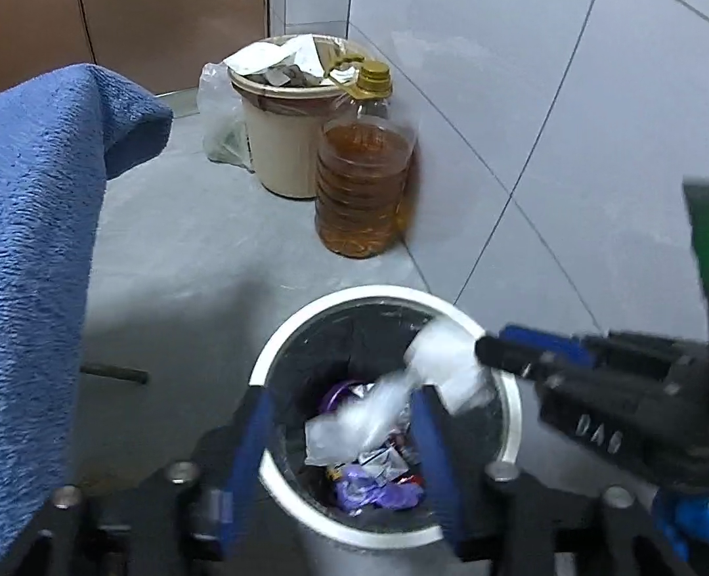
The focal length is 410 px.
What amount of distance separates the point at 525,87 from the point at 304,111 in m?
0.37

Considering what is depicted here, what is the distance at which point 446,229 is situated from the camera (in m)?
0.61

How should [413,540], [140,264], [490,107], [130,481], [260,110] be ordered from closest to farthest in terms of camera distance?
1. [413,540]
2. [490,107]
3. [130,481]
4. [260,110]
5. [140,264]

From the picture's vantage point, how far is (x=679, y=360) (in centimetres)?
13.9

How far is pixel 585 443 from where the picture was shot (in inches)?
4.48

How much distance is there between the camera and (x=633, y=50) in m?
0.22

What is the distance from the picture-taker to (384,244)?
2.448ft

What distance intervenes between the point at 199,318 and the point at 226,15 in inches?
28.35

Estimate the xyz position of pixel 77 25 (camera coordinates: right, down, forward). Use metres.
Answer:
(-0.638, -0.612, 0.617)

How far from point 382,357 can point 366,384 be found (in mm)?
54

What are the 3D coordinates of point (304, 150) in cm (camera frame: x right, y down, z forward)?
(-8.9, -24.7, 69.0)

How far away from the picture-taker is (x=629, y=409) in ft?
0.36

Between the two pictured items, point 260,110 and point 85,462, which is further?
point 260,110

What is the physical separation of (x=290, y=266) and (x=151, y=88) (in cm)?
63.6

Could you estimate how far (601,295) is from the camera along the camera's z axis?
343 millimetres

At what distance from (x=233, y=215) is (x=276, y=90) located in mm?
292

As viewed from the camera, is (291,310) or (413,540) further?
(291,310)

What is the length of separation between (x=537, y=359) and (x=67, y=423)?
0.747ft

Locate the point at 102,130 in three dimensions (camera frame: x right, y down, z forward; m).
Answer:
(-0.224, -0.141, 0.289)

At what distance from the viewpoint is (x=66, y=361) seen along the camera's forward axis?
0.553 feet

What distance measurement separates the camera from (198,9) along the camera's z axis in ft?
2.40

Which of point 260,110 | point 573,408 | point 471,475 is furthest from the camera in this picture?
point 260,110

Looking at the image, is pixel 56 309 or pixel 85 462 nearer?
pixel 56 309
